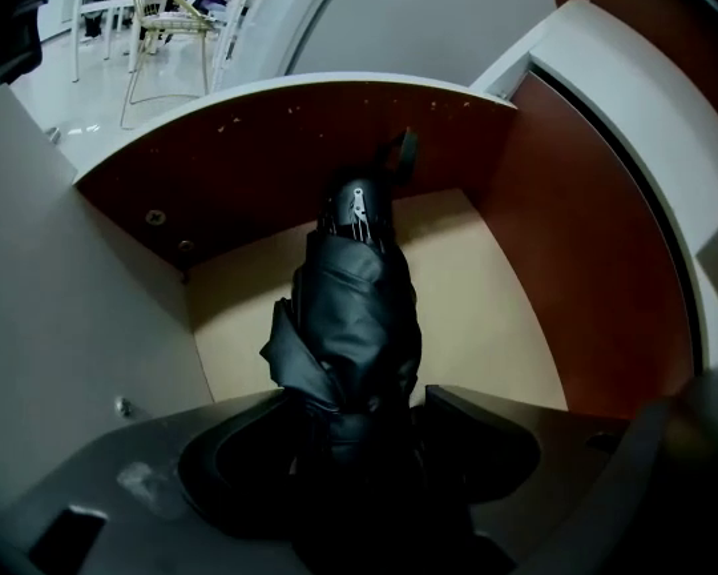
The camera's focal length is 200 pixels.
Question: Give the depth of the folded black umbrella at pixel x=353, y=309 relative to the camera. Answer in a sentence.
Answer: The camera is separated from the folded black umbrella at pixel x=353, y=309 by 77 mm.

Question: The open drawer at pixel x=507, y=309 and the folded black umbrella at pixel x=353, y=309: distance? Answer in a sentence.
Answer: The direct distance between the open drawer at pixel x=507, y=309 and the folded black umbrella at pixel x=353, y=309 works out to 159 mm.

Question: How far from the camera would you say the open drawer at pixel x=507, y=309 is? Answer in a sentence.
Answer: The open drawer at pixel x=507, y=309 sits 157 mm from the camera.

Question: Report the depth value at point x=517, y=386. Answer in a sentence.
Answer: The depth of point x=517, y=386 is 137 mm.

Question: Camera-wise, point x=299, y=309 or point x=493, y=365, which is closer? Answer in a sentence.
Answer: Of point x=299, y=309 and point x=493, y=365, the shallower in depth is point x=299, y=309.

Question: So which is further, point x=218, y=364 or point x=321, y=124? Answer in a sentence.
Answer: Between point x=218, y=364 and point x=321, y=124, the object deeper in the scene is point x=218, y=364.

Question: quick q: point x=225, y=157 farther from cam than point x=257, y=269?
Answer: Nope

